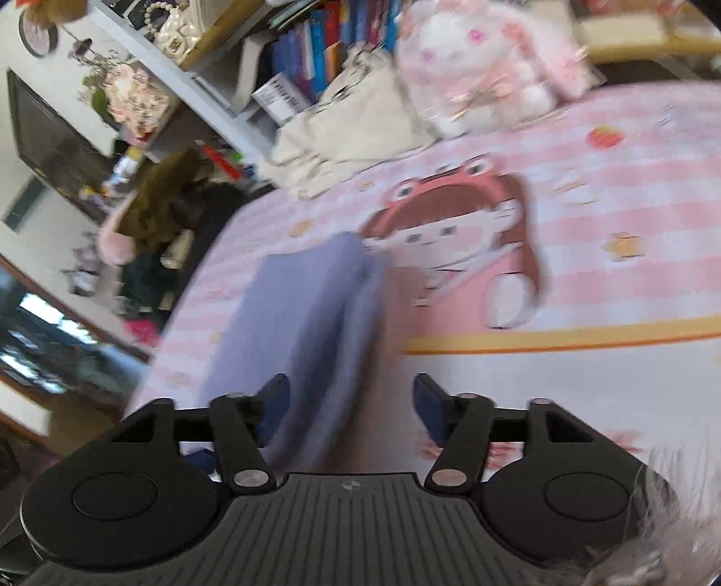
Give an estimate of the distance between the beige cloth bag @ column 352, row 121 and point column 565, row 156. Use cm.
It comes to 31.2 centimeters.
How far does point column 554, row 219 lie from the point of view of this shot in cm?
That's 22.5 centimeters.
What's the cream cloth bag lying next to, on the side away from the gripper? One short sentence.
It's next to a row of books on a shelf.
Work out which of the beige cloth bag @ column 352, row 121 and the spot @ column 586, row 360 is closer to the camera.
The spot @ column 586, row 360, by the look of it.
Looking at this photo, what's the depth of the spot @ column 477, row 67 in cm?
It's 26.8 centimeters away.
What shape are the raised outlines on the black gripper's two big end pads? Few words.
round, roughly oval
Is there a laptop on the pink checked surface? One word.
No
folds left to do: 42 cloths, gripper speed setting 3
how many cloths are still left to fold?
42 cloths
